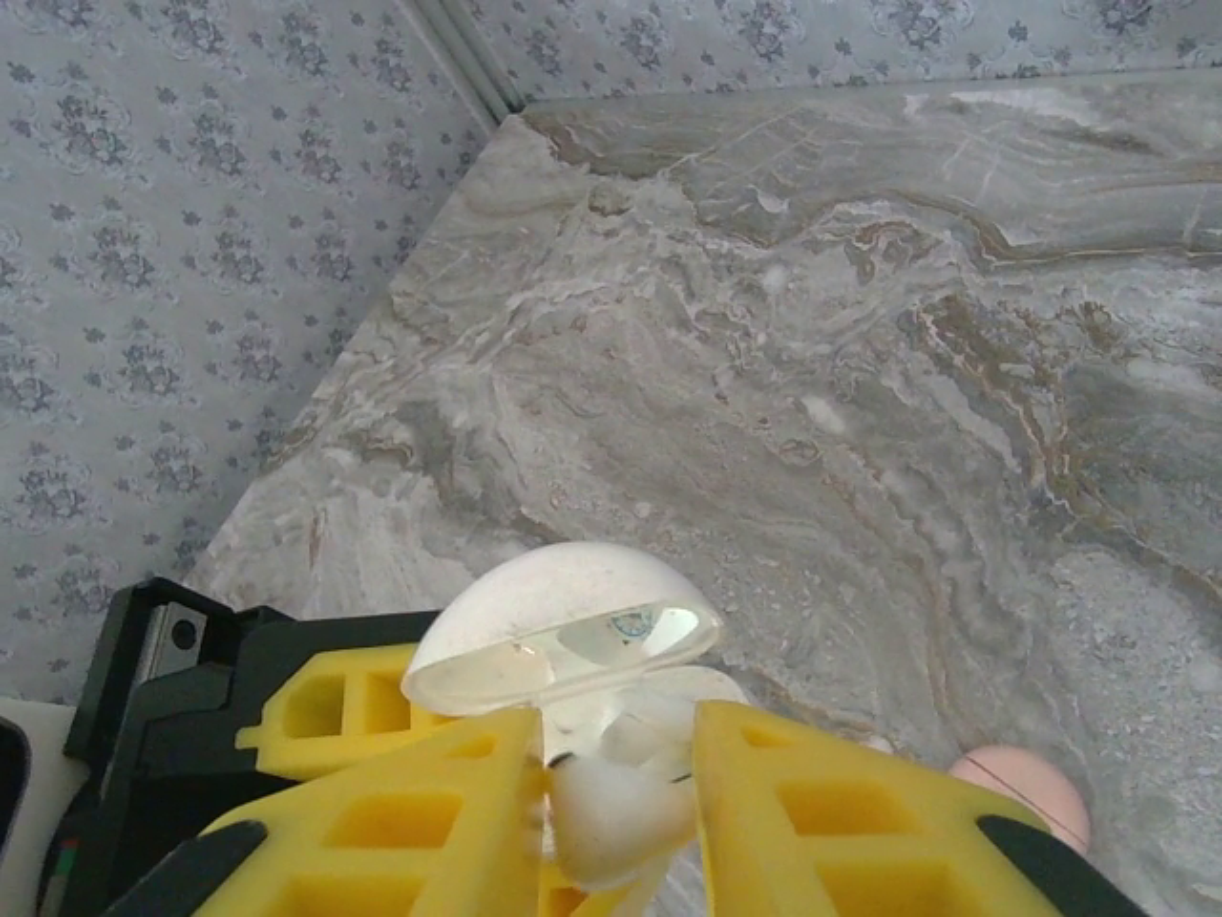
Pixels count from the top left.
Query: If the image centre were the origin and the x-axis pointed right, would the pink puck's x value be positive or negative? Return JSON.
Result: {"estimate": "positive"}
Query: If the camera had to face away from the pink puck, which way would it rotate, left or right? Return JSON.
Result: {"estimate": "left"}
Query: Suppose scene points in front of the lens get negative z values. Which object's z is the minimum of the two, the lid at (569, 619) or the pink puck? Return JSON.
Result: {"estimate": "the pink puck"}
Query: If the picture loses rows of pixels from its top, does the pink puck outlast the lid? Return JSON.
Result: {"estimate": "yes"}
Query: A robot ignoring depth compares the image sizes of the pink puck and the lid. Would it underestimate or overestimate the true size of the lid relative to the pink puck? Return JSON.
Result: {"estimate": "overestimate"}
